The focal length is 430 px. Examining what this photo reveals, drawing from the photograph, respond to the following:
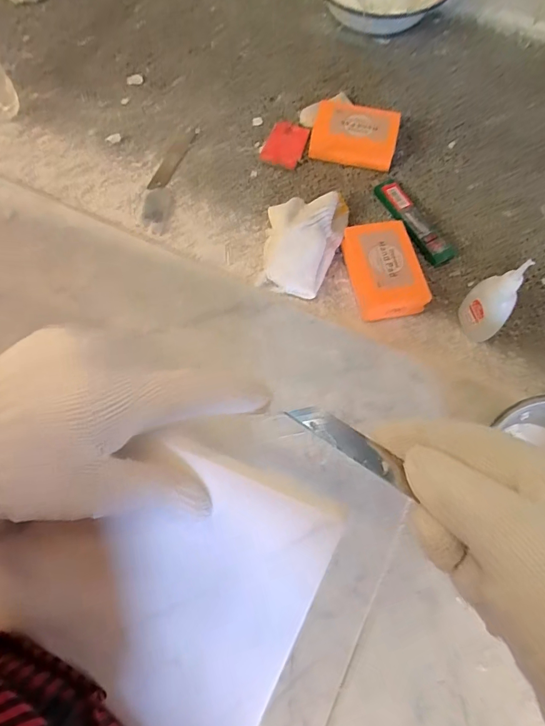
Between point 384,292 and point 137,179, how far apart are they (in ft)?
1.00

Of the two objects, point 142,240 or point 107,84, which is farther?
point 107,84

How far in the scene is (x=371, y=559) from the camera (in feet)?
1.08

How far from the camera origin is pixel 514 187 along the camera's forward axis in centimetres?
48.0

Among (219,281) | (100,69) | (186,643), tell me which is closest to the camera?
(186,643)

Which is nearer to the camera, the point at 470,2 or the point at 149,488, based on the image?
the point at 149,488

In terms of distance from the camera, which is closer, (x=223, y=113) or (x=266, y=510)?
(x=266, y=510)

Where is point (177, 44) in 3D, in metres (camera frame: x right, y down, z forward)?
(-0.126, -0.422, 0.569)

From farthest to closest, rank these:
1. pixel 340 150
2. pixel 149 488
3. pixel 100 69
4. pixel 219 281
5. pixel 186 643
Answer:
pixel 100 69, pixel 340 150, pixel 219 281, pixel 186 643, pixel 149 488

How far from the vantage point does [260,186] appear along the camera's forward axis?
0.48 m

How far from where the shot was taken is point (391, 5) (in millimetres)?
545

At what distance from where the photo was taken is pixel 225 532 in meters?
0.22

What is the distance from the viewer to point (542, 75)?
538mm

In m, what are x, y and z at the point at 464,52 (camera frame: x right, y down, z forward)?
(0.249, -0.405, 0.559)

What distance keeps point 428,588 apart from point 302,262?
0.29 m

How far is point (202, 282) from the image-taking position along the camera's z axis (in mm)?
423

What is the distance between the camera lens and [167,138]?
50.5 centimetres

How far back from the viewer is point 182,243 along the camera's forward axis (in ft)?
1.47

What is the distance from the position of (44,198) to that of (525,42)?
640mm

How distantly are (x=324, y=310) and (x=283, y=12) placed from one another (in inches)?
18.30

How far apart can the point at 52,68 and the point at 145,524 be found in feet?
1.99

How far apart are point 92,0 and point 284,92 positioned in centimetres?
30.3

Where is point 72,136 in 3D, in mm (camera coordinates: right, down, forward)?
(-239, -271, 513)
